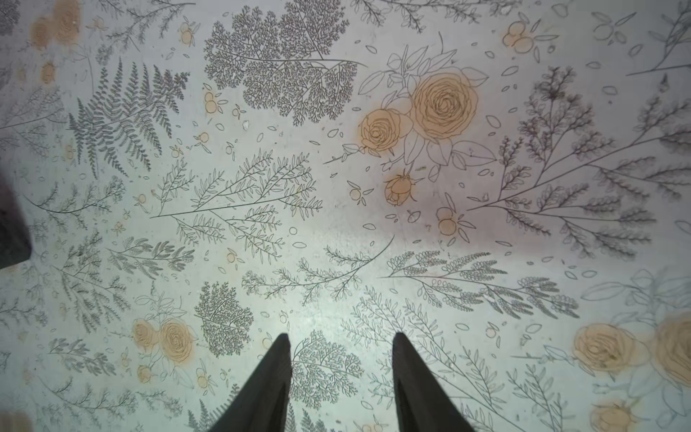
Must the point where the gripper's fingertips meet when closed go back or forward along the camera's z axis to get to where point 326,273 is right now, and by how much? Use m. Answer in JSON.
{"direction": "forward", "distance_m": 0.087}

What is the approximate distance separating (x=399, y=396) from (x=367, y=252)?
9.3 cm

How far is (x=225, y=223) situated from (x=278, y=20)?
0.504 ft

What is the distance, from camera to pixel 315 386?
189mm

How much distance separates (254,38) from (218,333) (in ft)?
0.756

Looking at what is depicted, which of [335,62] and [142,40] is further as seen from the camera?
[142,40]

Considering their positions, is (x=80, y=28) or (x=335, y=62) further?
(x=80, y=28)

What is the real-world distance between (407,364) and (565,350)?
0.134m

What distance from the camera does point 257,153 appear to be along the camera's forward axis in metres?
0.192

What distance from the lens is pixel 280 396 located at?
0.081 metres

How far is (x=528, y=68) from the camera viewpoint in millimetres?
141

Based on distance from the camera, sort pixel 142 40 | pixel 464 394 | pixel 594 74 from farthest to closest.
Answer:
pixel 142 40, pixel 464 394, pixel 594 74

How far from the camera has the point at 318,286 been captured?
184 millimetres

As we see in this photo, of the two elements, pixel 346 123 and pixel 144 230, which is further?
pixel 144 230

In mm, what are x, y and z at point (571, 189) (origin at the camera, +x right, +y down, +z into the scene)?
(131, -11, 138)

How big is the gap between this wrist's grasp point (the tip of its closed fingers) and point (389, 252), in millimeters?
84

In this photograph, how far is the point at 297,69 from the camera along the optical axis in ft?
0.588

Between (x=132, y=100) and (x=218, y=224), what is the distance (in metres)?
0.141

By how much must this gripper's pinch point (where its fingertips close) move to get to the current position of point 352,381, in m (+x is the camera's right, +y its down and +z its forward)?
(0.009, 0.069, 0.086)

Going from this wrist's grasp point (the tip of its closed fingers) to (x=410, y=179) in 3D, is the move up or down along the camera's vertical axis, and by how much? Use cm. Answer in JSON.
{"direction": "up", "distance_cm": 7.0}

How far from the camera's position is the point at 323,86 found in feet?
0.574

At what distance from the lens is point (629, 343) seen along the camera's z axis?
13.4 cm

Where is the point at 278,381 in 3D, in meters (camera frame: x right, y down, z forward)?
(-0.020, 0.050, 0.076)

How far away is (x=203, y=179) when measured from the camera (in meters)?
0.208

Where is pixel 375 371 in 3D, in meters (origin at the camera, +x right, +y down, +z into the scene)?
(0.025, 0.109, 0.175)

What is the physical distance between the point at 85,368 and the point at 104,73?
0.292m

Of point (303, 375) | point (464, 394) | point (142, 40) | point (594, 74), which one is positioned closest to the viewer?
point (594, 74)
